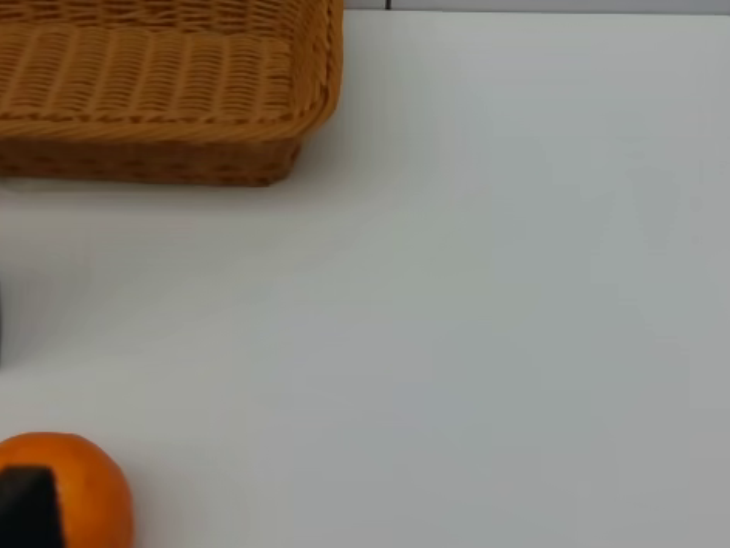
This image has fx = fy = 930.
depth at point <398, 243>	506 millimetres
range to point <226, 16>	620 millimetres
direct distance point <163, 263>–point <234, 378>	85 millimetres
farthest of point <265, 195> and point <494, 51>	Point <494, 51>
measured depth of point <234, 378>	449 millimetres
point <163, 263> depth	496 millimetres
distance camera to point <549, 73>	606 millimetres
